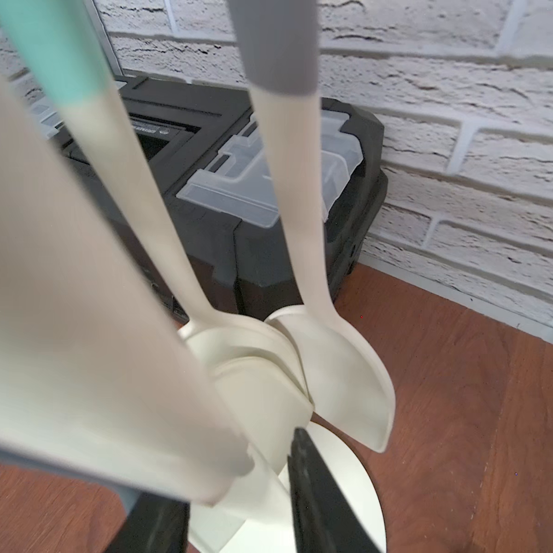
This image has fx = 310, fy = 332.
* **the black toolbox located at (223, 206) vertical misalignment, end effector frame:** 1.2 inches up
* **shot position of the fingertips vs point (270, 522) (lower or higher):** higher
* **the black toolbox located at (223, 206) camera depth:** 8.2 inches
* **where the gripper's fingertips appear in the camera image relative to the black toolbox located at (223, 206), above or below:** below
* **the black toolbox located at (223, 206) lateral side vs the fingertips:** left
